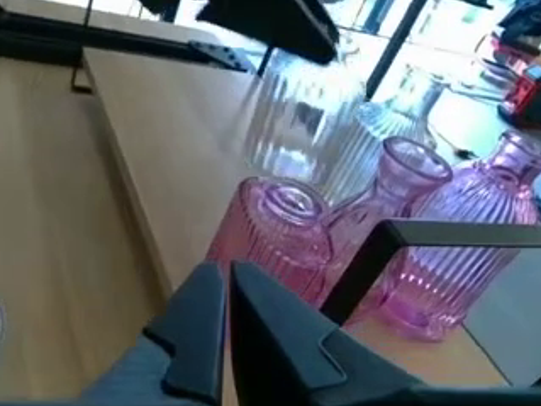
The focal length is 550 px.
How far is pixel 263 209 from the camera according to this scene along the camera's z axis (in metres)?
0.274

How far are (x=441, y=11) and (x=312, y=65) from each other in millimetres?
4109

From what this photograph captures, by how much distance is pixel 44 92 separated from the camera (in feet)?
1.623

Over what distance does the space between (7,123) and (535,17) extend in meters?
4.591

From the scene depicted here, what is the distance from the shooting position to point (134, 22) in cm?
68.7

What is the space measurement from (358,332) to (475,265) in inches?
2.95

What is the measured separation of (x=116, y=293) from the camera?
34.3 centimetres

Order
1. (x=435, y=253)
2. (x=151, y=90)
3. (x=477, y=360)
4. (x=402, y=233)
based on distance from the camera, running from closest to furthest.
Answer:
(x=402, y=233) < (x=435, y=253) < (x=477, y=360) < (x=151, y=90)

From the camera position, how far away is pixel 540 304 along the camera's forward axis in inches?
94.49

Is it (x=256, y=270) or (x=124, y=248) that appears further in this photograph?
(x=124, y=248)

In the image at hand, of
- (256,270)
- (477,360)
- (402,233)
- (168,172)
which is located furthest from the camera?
(168,172)

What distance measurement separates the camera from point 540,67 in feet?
13.810

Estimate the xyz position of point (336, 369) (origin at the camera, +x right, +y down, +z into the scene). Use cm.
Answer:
(0.7, 1.9, 6.6)

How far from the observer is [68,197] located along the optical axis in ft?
1.295

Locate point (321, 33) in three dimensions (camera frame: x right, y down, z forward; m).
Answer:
(0.026, -0.091, 0.301)

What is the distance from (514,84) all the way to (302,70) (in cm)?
429.9

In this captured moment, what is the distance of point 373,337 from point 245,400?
0.268 meters

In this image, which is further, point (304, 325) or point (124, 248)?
point (124, 248)

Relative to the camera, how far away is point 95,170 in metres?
0.433

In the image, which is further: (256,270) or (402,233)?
(402,233)

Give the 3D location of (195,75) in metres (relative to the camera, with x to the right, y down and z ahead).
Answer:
(-0.077, -0.130, 0.554)

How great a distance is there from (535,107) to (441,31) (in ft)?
2.715

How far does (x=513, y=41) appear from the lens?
432.6 cm
